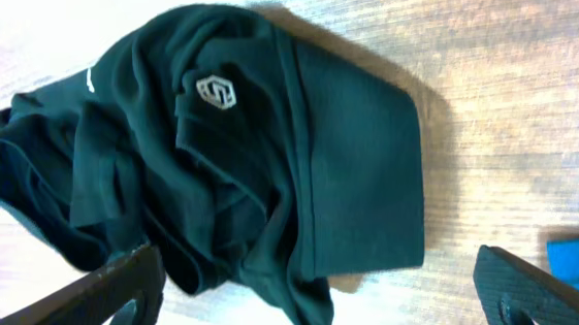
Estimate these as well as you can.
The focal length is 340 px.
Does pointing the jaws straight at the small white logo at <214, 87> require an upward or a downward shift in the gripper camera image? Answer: Up
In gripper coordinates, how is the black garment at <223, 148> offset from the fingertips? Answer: Left 49 mm, up 1 mm, forward 70 mm
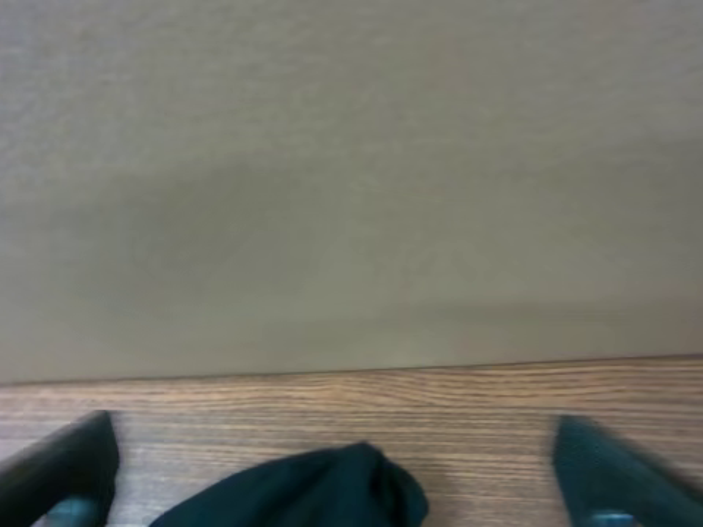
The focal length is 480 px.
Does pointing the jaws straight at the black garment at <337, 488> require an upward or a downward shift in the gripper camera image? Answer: Down
